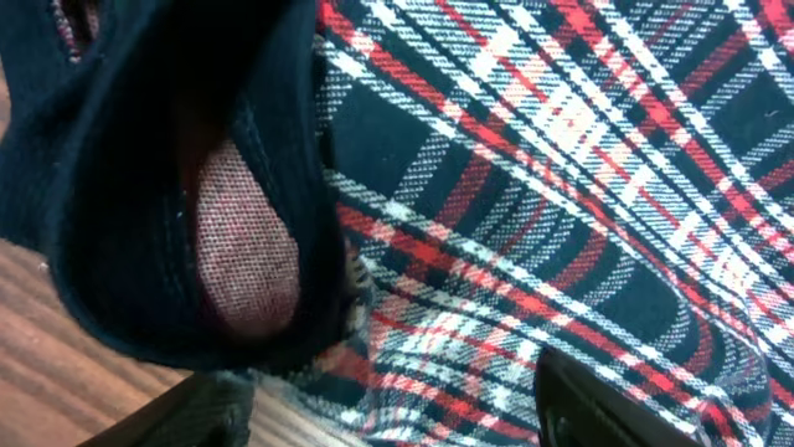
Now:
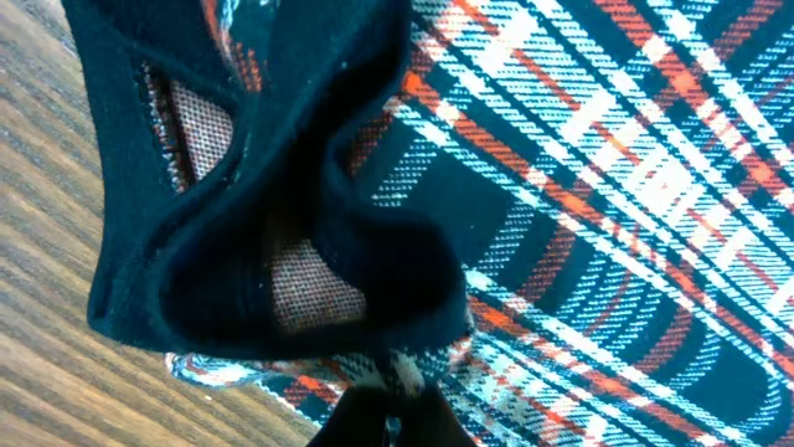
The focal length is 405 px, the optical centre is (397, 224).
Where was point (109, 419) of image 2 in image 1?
out of view
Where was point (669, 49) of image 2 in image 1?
out of view
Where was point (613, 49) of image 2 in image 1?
out of view
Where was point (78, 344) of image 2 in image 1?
out of view
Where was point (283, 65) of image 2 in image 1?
out of view
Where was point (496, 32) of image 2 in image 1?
out of view
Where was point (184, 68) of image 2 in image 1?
out of view
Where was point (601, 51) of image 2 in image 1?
out of view
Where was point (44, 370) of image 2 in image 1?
out of view
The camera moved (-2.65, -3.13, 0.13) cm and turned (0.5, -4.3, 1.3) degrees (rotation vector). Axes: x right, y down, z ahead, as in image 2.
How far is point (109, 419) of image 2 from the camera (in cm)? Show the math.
Match in image 1: out of view, so can't triangulate
Estimated depth ≈ 11.3 cm
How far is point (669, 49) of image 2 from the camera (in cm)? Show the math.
Match in image 1: out of view, so can't triangulate
Estimated depth ≈ 9.8 cm
